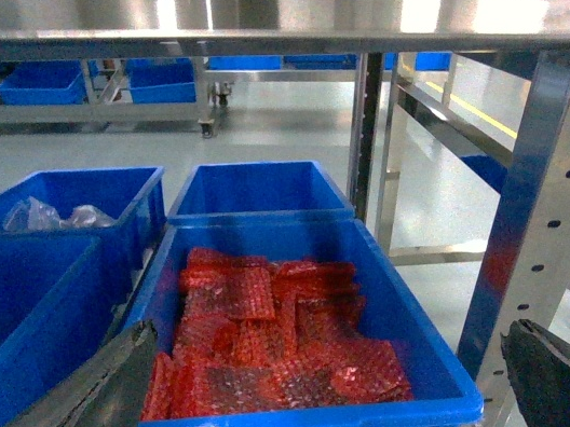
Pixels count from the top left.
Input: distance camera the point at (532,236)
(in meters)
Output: 0.400 meters
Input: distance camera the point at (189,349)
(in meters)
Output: 0.542 meters
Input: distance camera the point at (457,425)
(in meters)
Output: 0.375 meters
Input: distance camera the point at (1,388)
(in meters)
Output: 0.440 meters
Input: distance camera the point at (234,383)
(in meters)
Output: 0.496 meters
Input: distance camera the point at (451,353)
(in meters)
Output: 0.442 meters
